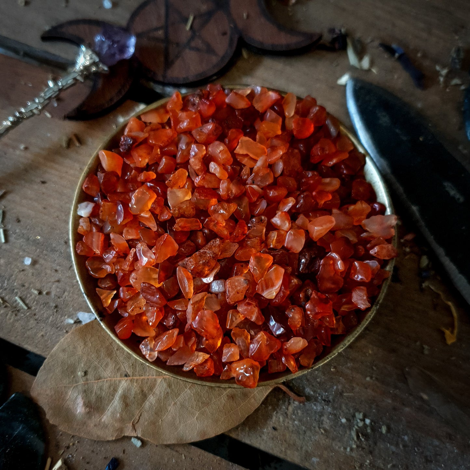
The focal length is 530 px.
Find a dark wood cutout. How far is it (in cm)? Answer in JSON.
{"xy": [101, 83], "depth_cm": 15.5}
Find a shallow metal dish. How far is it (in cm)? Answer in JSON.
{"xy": [173, 369], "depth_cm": 12.4}
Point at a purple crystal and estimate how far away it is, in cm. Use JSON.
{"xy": [114, 44], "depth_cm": 15.3}
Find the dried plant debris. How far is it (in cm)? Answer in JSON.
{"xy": [136, 398], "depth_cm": 13.9}
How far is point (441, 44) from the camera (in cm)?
15.9
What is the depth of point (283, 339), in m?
0.124
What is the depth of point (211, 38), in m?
0.158
